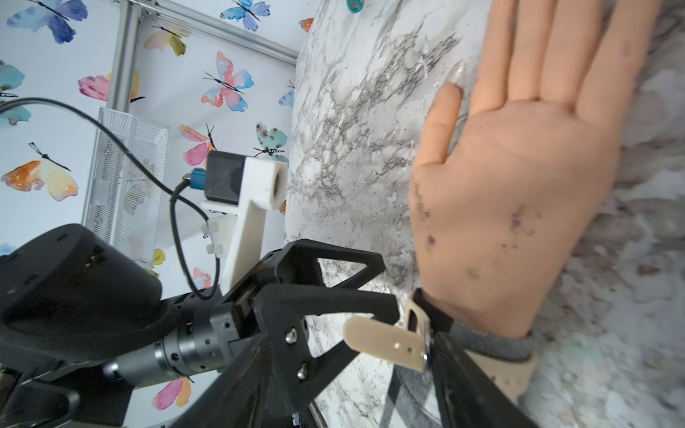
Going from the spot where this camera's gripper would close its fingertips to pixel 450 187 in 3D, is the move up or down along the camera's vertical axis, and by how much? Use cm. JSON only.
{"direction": "up", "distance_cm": 6.3}

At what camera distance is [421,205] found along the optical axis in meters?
0.134

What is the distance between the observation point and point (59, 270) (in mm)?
108

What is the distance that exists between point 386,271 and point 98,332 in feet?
0.649

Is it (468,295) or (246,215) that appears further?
(246,215)

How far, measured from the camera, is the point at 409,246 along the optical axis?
204 mm

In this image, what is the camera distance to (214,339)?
0.145 m

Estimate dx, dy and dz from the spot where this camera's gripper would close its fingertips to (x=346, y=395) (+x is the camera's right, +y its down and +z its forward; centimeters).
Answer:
(0.3, 14.9, 18.5)

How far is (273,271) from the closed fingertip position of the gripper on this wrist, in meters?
0.080

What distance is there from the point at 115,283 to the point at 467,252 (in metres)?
0.182

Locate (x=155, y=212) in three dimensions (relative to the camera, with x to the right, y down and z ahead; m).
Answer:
(-0.467, 0.001, 0.592)

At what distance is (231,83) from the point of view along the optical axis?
0.671 metres

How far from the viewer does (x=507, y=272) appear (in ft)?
0.337

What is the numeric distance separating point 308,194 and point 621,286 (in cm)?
43.0

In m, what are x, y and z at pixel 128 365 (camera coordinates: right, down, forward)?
(-0.135, 0.090, 0.150)

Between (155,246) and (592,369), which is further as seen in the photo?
(155,246)

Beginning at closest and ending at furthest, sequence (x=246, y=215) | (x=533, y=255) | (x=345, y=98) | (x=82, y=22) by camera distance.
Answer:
1. (x=533, y=255)
2. (x=246, y=215)
3. (x=345, y=98)
4. (x=82, y=22)

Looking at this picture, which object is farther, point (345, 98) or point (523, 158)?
point (345, 98)

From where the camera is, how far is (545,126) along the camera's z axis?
0.099 m

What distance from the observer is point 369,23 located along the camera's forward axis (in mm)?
304

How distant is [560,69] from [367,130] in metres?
0.198

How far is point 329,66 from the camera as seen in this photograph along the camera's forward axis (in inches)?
17.05

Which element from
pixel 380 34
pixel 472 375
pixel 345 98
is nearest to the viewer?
pixel 472 375

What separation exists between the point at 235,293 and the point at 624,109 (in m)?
0.197

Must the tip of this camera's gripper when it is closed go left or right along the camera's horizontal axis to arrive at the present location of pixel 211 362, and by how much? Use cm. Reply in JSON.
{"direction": "left", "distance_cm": 8.3}

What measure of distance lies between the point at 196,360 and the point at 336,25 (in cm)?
47.5

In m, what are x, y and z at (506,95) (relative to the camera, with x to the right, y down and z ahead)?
(0.082, -0.055, 0.120)
